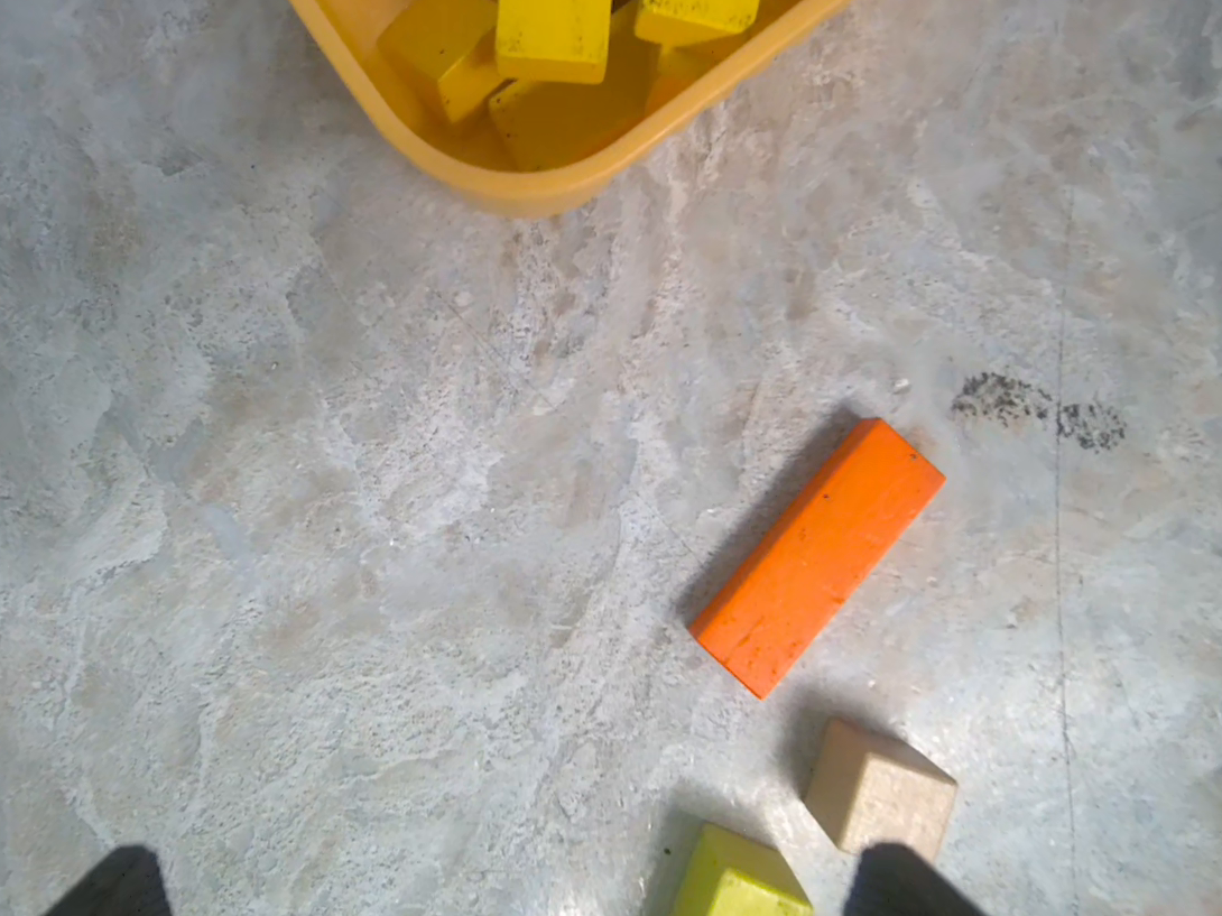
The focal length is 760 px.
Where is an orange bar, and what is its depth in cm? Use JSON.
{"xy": [873, 484], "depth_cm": 23.7}
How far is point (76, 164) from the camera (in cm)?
26.2
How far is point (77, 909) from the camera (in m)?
0.080
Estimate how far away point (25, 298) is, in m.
0.262
